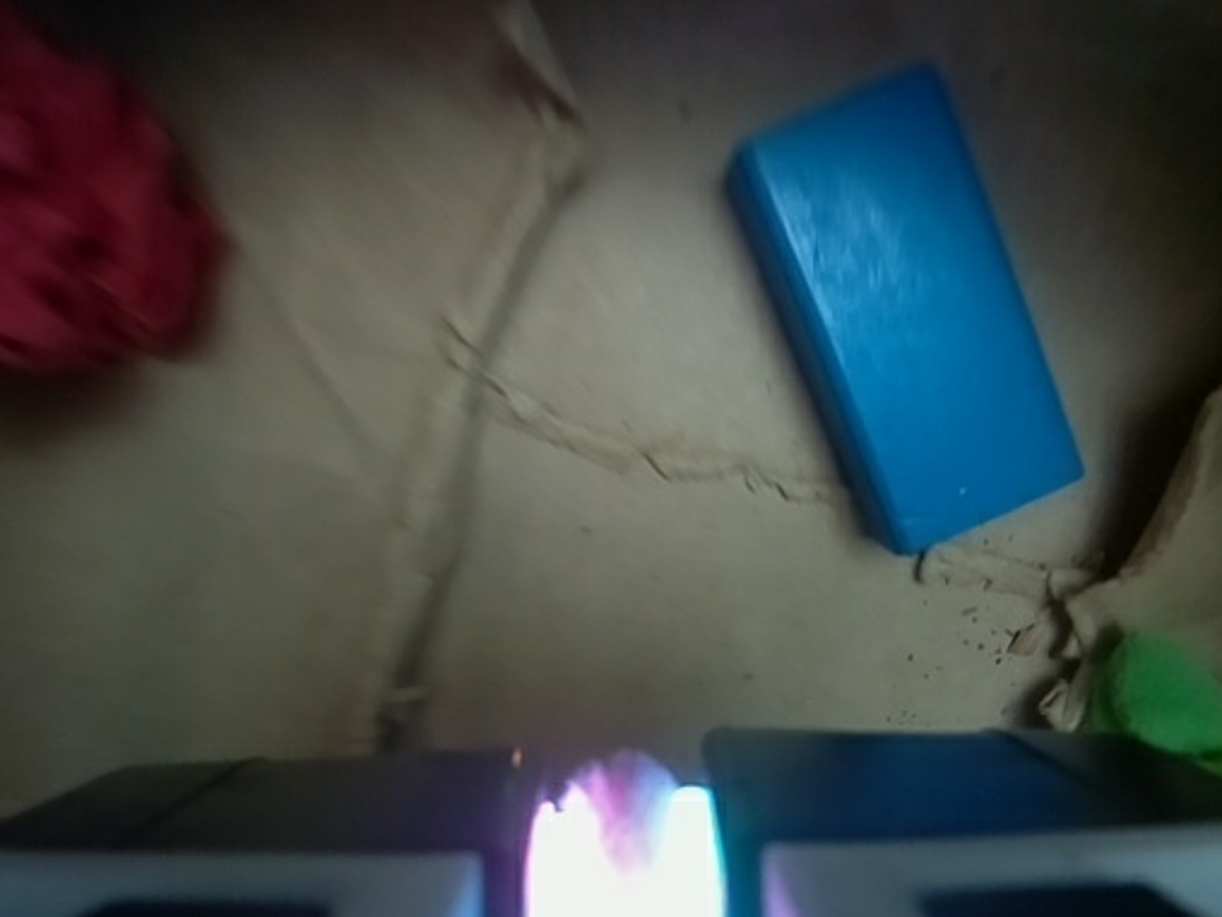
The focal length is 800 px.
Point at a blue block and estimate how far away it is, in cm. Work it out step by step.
Position in the image: (862, 205)
Edges: (823, 108), (992, 517)
Apparent size = √((992 − 823)² + (517 − 108)²) = 443 px
Actual size ≈ 5.6 cm
Distance from the camera = focal length × actual size ÷ apparent size = 800 × 5.6 ÷ 443 = 10.1 cm
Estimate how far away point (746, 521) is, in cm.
11.8
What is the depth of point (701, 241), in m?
0.111
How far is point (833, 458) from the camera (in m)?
0.116
